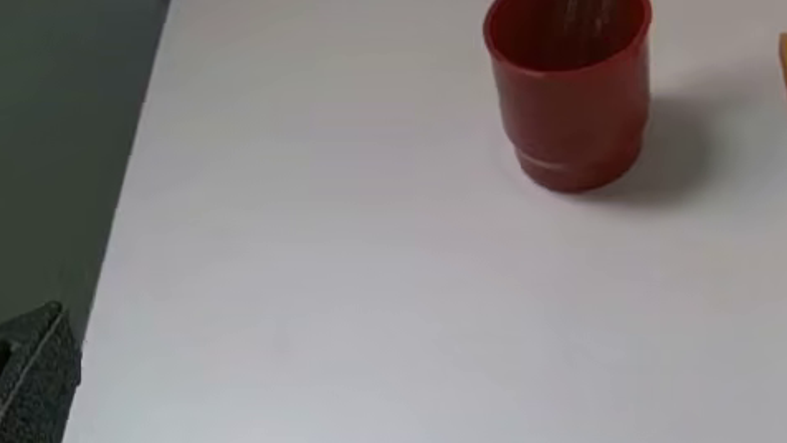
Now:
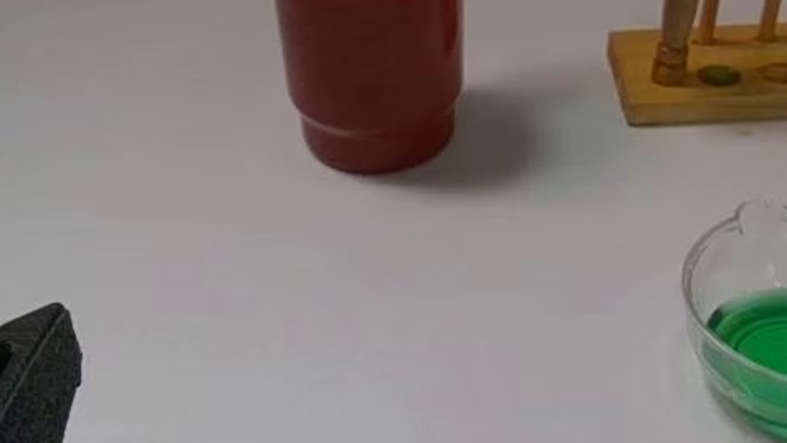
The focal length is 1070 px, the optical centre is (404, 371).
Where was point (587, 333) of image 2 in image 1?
[753, 343]
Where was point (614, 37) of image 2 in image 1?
[785, 39]
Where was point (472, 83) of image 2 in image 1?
[658, 98]
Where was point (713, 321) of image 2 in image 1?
out of view
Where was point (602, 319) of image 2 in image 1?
[765, 331]
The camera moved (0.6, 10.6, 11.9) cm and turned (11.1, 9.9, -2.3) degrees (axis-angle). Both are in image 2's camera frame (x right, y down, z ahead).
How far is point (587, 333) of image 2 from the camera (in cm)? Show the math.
Same point in image 1: (753, 343)
Lens distortion: small
Corrected for the turn = (753, 343) rotated by (-11.1, -9.9, 2.3) degrees = (557, 560)
Parallax in y = 560 − 333 = 227 px
Pixels from centre = 560 − 371 = 189 px
Depth = (focal length × move down − pixels from centre × move ahead) ÷ parallax = (1070 × 10.6 − 189 × 11.9) ÷ 227 = (11342 − 2249.1) ÷ 227 = 9092.9 ÷ 227 = 40.1 cm
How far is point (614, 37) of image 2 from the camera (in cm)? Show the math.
Same point in image 1: (785, 39)
Lens distortion: small
Corrected for the turn = (785, 39) rotated by (-11.1, -9.9, 2.3) degrees = (584, 276)
Parallax in y = 276 − 37 = 239 px
Pixels from centre = 276 − 371 = -95 px
Depth = (focal length × move down − pixels from centre × move ahead) ÷ parallax = (1070 × 10.6 − (-95) × 11.9) ÷ 239 = (11342 − (-1130.5)) ÷ 239 = 12472.5 ÷ 239 = 52.2 cm
